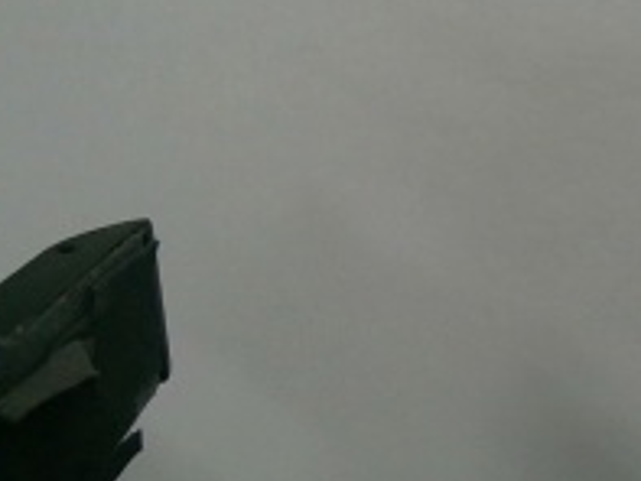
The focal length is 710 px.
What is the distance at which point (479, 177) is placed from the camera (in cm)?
17.6

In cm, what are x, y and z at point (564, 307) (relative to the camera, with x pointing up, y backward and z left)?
(-1.5, -15.7, -5.6)

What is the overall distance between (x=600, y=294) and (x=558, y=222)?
0.02m

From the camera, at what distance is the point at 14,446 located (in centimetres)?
6.8

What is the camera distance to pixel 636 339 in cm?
14.9

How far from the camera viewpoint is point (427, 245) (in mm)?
172

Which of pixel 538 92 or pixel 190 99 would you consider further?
pixel 190 99

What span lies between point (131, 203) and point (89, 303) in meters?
0.12

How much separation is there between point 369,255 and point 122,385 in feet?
0.32

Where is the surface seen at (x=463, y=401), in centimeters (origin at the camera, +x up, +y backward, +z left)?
(-3.5, -15.4, -3.2)

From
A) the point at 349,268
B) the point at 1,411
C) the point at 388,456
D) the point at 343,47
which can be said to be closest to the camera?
the point at 1,411

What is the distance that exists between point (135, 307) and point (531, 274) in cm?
10.2

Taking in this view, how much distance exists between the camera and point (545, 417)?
0.484 ft

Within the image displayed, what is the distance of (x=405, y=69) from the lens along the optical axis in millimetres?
197

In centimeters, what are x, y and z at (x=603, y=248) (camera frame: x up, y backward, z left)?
(-0.2, -16.0, -6.7)

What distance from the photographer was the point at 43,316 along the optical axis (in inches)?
2.88

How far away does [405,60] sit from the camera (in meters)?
0.20

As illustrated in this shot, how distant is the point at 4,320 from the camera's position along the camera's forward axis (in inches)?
2.85

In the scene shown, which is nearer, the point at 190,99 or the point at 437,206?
the point at 437,206

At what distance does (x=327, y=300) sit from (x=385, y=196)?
31 mm

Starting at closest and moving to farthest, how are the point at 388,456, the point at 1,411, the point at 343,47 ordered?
the point at 1,411 < the point at 388,456 < the point at 343,47

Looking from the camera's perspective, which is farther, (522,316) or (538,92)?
(538,92)

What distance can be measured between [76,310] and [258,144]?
0.407 ft
